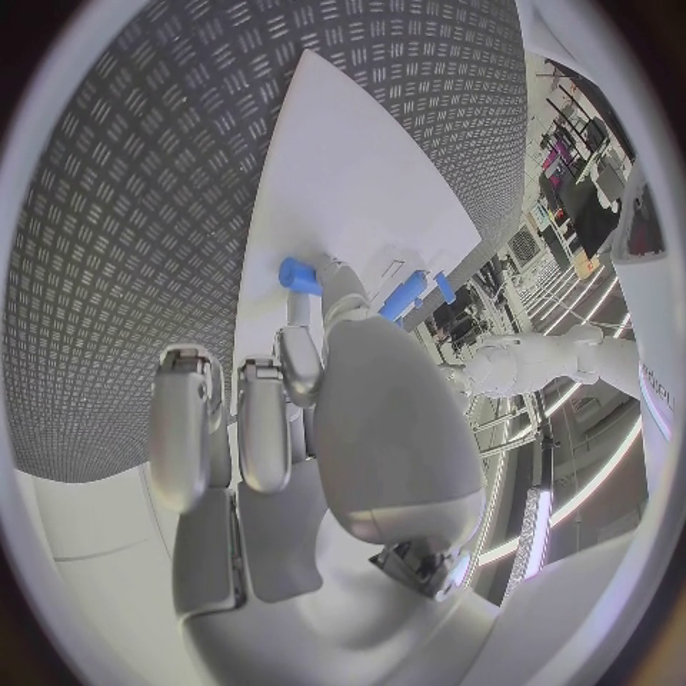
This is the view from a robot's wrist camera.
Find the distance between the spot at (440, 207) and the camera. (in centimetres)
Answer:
Depth: 15.4 cm.
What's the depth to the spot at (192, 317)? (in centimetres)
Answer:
Maybe 10.9 cm.
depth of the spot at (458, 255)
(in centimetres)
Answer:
Roughly 27.9 cm.
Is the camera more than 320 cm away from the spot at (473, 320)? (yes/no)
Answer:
no
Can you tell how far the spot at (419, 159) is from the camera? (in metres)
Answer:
The camera is 0.099 m from the spot at (419, 159).
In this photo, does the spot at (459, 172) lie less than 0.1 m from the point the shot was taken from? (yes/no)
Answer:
no
